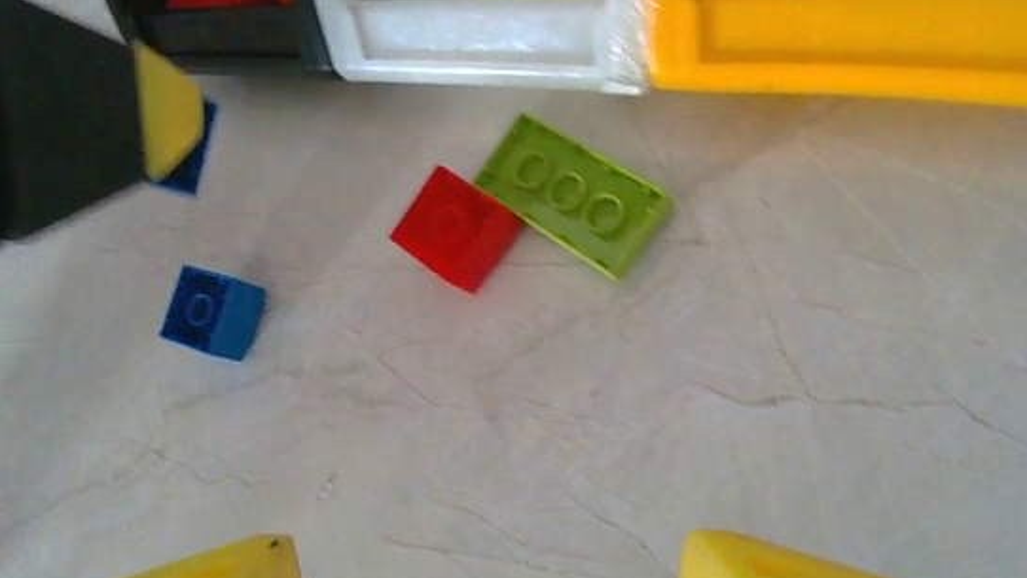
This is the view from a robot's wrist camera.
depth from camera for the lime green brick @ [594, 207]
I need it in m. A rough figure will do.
0.24
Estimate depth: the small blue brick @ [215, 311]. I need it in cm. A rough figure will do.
30
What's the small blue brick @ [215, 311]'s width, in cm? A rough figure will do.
4
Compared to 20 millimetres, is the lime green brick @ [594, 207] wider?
Yep
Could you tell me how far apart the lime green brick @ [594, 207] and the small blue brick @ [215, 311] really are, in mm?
155
